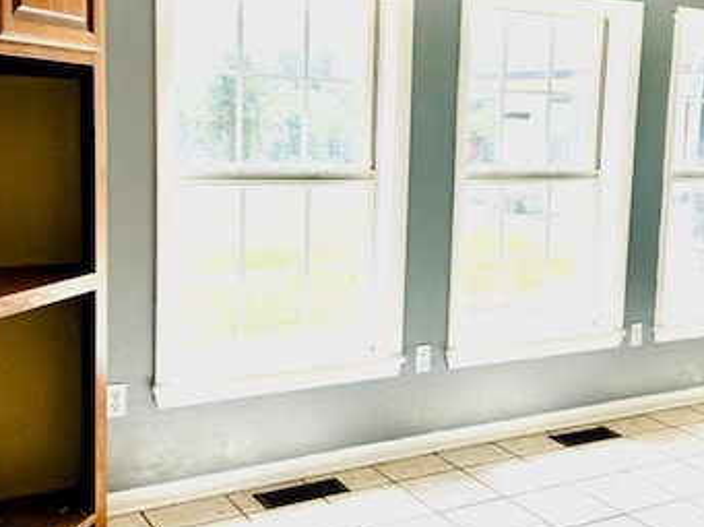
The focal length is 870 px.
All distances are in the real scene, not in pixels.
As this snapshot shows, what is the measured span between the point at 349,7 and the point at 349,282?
42.4 inches

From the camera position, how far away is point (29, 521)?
108 inches

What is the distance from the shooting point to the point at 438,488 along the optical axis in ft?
11.0

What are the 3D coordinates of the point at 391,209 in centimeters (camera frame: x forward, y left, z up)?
(344, -16, 21)

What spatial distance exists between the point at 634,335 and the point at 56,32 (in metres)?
2.99

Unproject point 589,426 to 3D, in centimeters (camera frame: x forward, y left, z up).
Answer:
(404, -112, -77)

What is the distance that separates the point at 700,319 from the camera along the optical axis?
14.4ft

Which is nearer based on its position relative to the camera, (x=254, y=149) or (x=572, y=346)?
(x=254, y=149)

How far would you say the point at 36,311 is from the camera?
115 inches

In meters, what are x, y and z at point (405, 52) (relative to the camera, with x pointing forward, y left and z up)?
(3.34, -0.21, 0.82)

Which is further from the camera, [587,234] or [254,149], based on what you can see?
[587,234]

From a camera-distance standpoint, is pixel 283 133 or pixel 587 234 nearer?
pixel 283 133

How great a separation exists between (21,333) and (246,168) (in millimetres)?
944

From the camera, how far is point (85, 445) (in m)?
2.78

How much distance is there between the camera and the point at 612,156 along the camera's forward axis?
397cm

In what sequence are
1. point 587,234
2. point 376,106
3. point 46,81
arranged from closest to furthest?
point 46,81, point 376,106, point 587,234

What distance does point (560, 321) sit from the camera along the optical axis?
4.03m

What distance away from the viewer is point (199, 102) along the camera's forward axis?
10.2ft

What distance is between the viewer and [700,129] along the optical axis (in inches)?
167

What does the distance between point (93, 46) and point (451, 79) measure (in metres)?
1.48

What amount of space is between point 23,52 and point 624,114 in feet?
8.80

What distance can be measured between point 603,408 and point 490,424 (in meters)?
0.67

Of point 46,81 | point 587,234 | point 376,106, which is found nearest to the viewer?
point 46,81
